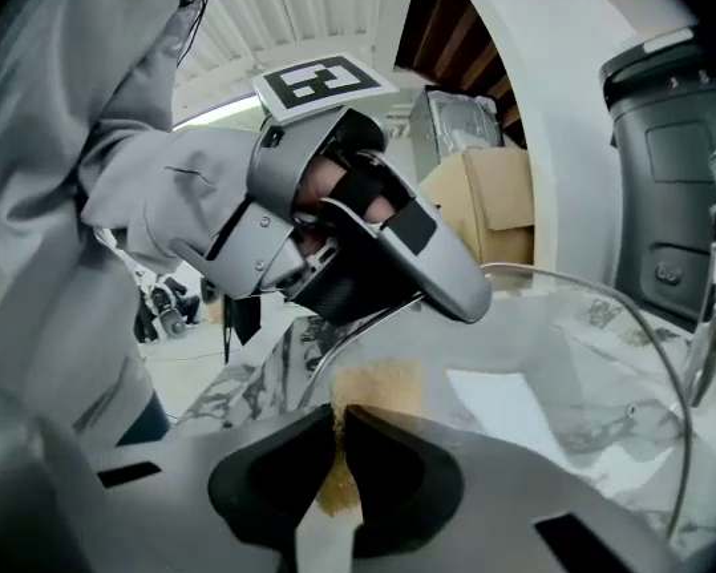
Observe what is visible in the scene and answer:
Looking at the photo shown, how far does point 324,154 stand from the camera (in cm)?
11.5

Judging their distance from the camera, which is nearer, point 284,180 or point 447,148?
point 284,180

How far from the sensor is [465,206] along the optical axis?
64.5 centimetres

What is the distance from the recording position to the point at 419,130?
60.30 inches

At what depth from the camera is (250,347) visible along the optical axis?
0.14m

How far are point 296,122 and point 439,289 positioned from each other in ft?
0.41

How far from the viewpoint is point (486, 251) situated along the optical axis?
617mm

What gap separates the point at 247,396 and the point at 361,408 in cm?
6.6

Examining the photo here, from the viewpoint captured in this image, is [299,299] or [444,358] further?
[444,358]

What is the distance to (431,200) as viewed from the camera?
890 millimetres

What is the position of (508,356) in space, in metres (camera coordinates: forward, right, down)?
(0.235, 0.210, 0.092)

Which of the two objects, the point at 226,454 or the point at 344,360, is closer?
the point at 226,454

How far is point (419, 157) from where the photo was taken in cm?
167.1

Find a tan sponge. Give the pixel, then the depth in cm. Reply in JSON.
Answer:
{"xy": [379, 390], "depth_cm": 9.5}

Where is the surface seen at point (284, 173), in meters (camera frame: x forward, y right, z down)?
(0.098, -0.038, -0.062)

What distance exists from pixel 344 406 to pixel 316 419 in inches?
0.92

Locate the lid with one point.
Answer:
[575, 376]

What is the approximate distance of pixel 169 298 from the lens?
2.20 meters

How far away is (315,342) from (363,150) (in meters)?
0.19
